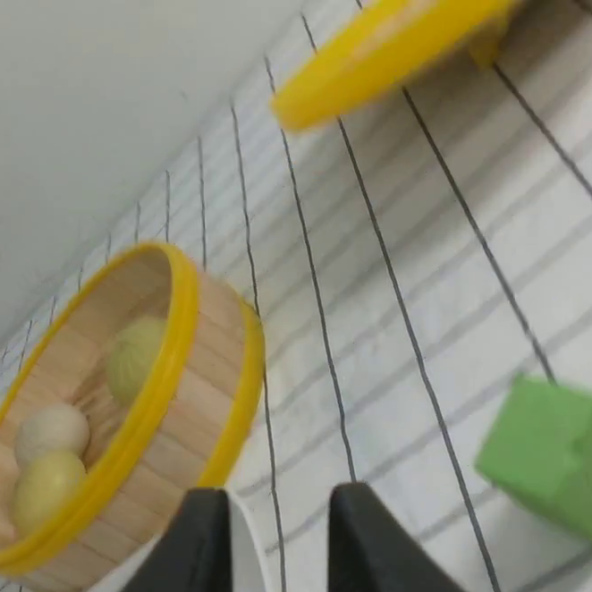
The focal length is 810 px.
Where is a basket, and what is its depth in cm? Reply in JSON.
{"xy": [164, 450], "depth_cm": 41.9}
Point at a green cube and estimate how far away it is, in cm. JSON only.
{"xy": [565, 457], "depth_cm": 24.1}
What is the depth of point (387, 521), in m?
0.102
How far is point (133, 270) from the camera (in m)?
0.554
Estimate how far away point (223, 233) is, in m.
0.616
